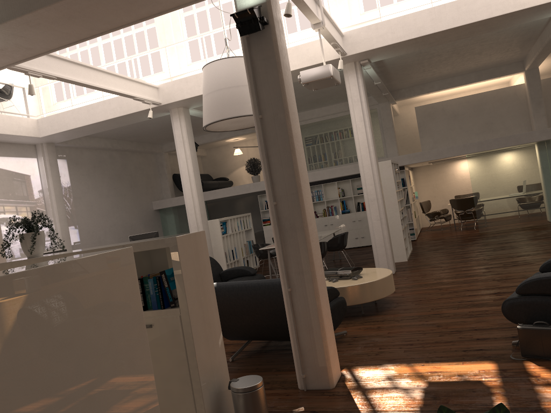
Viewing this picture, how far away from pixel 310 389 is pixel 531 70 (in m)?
14.5

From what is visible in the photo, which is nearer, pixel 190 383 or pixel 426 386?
pixel 190 383

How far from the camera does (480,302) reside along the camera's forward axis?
295 inches

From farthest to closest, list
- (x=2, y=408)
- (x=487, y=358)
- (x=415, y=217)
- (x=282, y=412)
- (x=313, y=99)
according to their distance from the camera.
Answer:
1. (x=415, y=217)
2. (x=313, y=99)
3. (x=487, y=358)
4. (x=282, y=412)
5. (x=2, y=408)

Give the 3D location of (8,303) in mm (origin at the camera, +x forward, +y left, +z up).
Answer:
(2591, 1451, -527)

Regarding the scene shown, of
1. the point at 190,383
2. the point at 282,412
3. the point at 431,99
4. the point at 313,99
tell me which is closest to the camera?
the point at 190,383

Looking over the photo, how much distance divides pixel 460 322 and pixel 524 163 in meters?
10.6

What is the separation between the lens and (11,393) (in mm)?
2525

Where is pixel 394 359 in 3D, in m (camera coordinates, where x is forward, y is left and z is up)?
(5.67, -1.41, -1.82)

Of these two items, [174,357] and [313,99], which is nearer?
[174,357]

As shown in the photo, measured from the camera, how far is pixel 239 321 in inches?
249

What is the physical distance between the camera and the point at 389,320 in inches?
289

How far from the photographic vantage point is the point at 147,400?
3.54 m

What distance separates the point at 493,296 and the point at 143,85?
881 cm

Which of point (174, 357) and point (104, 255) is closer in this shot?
point (104, 255)

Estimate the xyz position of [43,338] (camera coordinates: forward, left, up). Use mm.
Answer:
(2768, 1347, -766)

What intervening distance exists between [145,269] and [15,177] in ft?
35.3

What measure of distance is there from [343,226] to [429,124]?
4.79 m

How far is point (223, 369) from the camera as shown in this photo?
15.3 ft

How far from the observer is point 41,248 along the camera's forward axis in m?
5.16

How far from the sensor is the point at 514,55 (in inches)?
570

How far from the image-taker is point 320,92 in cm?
1525

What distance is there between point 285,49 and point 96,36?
11.3 ft
